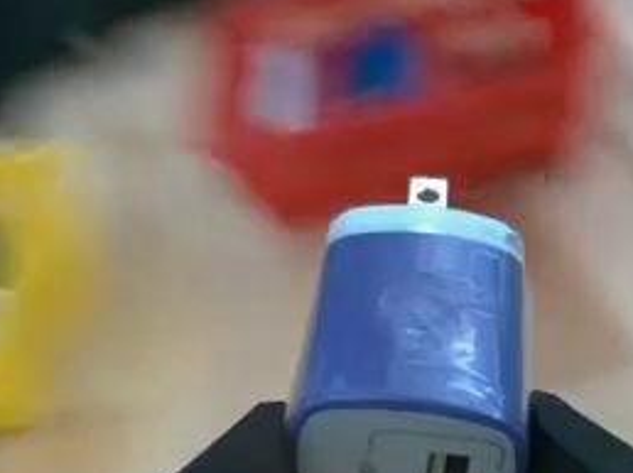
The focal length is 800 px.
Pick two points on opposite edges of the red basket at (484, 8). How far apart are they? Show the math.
Actual size: about 15.1 cm
Edges: (214, 118), (605, 36)
Apparent size = sqrt((605 - 214)^2 + (118 - 36)^2) = 400 px
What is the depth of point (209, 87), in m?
0.33
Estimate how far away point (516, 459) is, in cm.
9.2
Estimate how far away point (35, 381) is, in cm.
31.0
